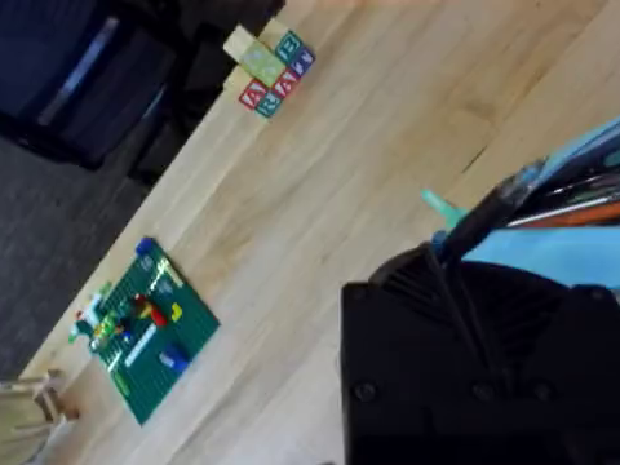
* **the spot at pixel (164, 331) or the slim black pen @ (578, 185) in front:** The slim black pen @ (578, 185).
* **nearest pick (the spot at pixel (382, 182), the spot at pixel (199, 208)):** The spot at pixel (382, 182).
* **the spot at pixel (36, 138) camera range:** 1.358 m.
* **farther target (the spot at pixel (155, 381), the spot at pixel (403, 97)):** The spot at pixel (155, 381).
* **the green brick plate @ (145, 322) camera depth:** 0.592 m.
